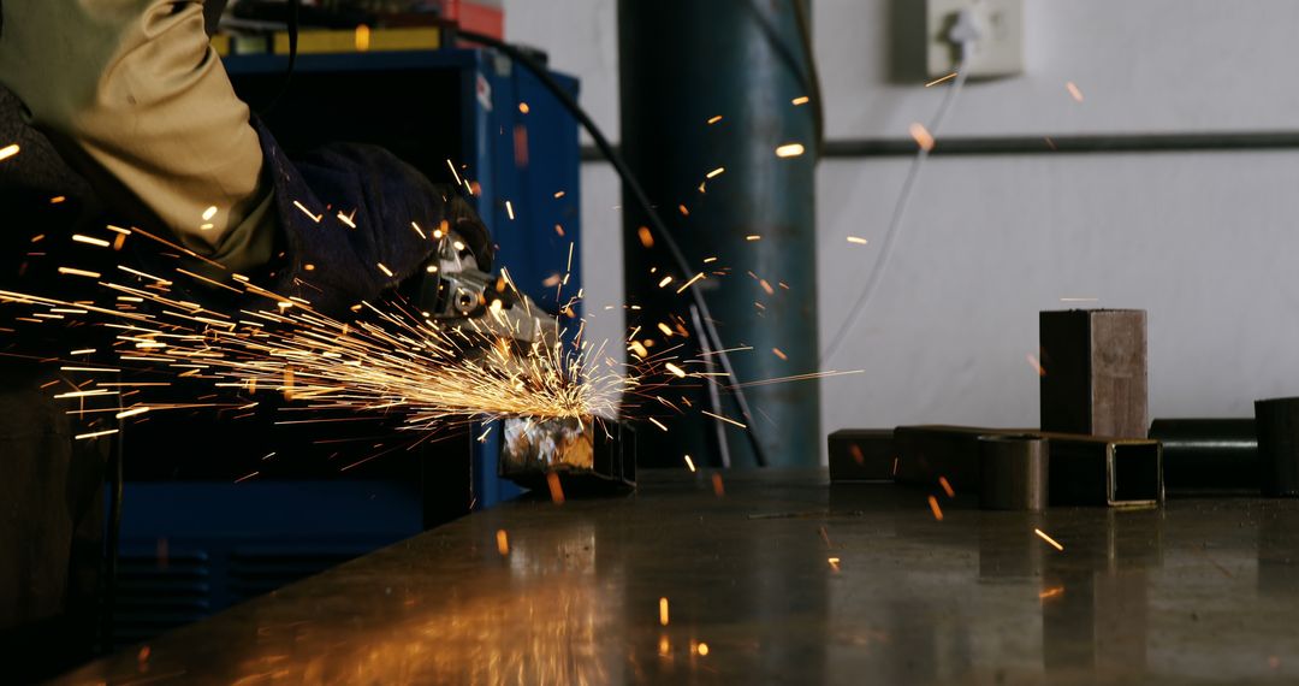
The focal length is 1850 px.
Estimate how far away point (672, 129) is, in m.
2.591
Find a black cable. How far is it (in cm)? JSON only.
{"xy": [640, 202], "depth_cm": 257.5}
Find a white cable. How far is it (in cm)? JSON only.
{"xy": [899, 213], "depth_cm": 307.6}
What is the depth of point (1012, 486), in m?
1.861
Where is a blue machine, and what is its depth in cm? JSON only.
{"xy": [318, 502], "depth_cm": 237.2}
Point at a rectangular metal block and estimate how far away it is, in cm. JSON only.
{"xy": [1066, 469], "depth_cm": 188.6}
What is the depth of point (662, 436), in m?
2.665
